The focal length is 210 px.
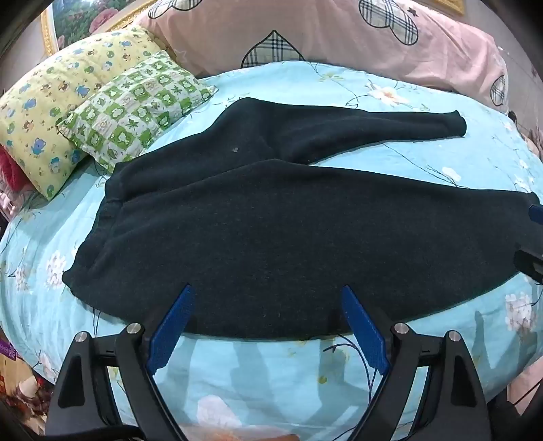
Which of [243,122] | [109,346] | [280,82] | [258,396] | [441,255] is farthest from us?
[280,82]

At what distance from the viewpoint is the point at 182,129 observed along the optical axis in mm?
353

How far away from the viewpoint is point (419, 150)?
243mm

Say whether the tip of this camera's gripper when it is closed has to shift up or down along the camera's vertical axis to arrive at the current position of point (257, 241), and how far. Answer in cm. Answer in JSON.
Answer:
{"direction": "up", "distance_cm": 2.4}

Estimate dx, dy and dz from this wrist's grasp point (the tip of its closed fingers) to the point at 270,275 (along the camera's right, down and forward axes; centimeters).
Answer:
(0.3, -0.2, 1.2)

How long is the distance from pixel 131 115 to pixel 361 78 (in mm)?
549

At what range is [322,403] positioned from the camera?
9.5cm

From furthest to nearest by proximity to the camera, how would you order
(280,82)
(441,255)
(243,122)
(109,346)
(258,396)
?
1. (280,82)
2. (243,122)
3. (441,255)
4. (258,396)
5. (109,346)

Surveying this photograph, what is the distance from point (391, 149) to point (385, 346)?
0.911 ft

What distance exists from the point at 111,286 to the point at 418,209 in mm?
288

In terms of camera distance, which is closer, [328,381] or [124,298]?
[328,381]

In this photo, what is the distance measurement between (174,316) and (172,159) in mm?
198

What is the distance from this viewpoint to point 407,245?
0.139m

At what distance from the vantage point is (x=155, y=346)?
63 millimetres

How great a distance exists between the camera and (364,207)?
162 millimetres

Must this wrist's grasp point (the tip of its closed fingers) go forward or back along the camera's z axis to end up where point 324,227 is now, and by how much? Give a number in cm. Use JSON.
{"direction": "forward", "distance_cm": 2.6}

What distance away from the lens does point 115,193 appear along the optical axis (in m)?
0.218

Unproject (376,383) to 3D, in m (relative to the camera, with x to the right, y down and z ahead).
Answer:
(0.073, 0.105, 0.096)

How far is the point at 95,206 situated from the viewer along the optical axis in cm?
25.4

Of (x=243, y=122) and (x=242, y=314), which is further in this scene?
(x=243, y=122)

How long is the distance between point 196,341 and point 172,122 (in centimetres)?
44.6

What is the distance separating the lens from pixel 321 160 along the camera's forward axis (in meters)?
0.242

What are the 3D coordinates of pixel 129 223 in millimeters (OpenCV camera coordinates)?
(-149, -5, 192)

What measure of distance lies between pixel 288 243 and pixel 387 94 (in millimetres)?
489

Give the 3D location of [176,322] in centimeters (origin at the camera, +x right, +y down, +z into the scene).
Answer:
(-4.3, 4.4, 8.4)

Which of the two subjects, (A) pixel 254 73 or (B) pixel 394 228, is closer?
(B) pixel 394 228

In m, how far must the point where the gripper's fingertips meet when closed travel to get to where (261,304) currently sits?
0.017
